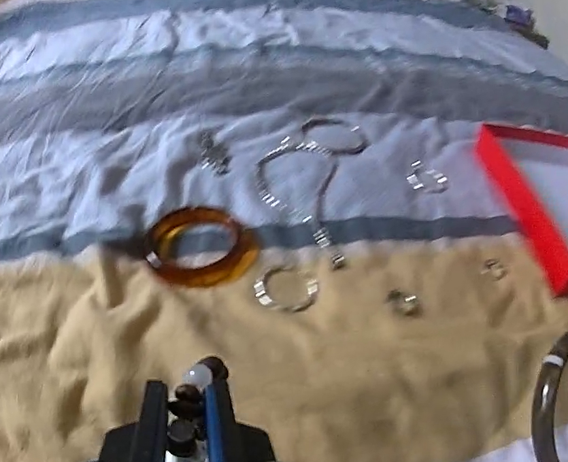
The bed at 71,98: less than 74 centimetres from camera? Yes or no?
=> yes
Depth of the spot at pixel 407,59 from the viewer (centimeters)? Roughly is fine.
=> ~66 centimetres
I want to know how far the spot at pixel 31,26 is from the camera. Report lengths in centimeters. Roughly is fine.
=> ~89 centimetres
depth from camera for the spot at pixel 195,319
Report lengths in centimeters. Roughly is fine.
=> ~25 centimetres
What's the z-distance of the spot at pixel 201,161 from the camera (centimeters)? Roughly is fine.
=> ~38 centimetres
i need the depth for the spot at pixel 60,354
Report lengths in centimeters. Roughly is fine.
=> ~23 centimetres
